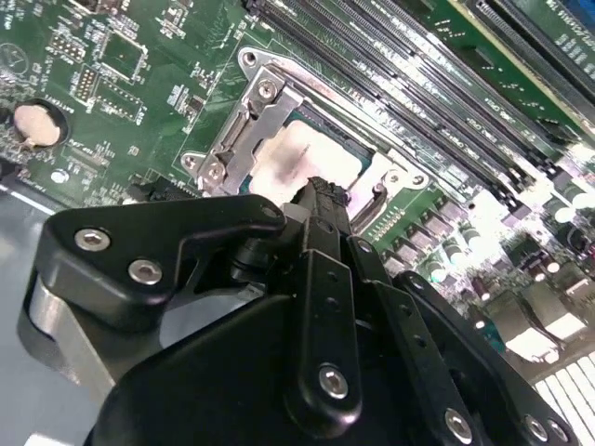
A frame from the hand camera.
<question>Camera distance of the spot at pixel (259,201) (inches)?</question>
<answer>4.4</answer>
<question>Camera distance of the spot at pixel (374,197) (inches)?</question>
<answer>7.1</answer>
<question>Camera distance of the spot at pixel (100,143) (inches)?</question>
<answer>6.9</answer>
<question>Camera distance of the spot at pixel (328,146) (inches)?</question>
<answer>6.4</answer>
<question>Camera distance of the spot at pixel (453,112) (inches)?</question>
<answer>6.2</answer>
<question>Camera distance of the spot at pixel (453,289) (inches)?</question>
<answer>8.3</answer>
